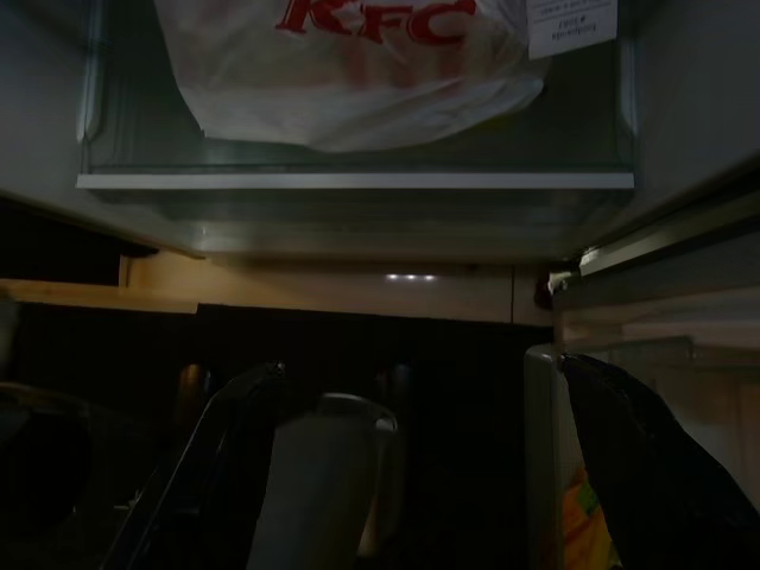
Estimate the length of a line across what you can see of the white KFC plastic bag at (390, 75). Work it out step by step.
True size ≈ 23.0 cm
Edges: (175, 75), (543, 75)
Size in pixels = 543 - 175 = 368 px
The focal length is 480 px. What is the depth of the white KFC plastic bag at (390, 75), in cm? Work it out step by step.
Distance = focal length · true size / size in pixels = 480 · 23.0 / 368 = 30.0 cm
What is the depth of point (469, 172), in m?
0.324
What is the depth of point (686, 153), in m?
0.261
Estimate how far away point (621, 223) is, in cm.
35.3
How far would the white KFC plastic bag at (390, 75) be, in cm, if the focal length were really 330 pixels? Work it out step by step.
Distance = focal length · true size / size in pixels = 330 · 23.0 / 368 = 20.6 cm
